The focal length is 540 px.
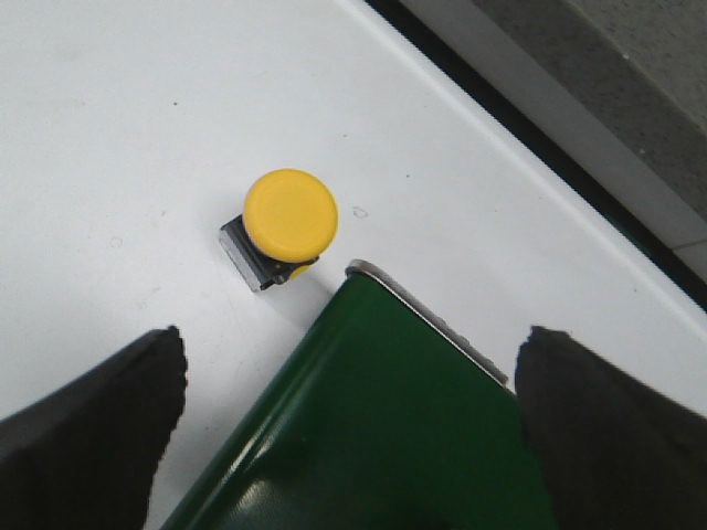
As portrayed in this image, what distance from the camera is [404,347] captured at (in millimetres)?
222

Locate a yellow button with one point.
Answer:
(291, 215)

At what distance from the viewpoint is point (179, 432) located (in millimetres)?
246

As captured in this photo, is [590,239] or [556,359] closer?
[556,359]

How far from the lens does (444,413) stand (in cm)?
22.1

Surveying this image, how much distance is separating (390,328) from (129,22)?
21.2cm

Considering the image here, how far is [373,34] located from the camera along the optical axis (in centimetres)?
34.0

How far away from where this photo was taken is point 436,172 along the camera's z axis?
33.0cm

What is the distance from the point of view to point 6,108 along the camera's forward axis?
256mm

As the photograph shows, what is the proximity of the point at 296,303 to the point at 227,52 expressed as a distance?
0.474 feet

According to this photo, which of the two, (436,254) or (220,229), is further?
(436,254)

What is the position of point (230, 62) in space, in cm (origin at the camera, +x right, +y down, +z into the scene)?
(-6.9, -9.9, 30.1)

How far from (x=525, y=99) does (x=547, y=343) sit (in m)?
0.274

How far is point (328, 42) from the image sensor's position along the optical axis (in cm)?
32.7

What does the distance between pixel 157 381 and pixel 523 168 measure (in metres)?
0.301

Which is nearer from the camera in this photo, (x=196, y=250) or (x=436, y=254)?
(x=196, y=250)

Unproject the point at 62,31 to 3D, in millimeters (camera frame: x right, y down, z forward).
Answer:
(-146, -105, 274)

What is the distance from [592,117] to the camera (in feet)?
1.056
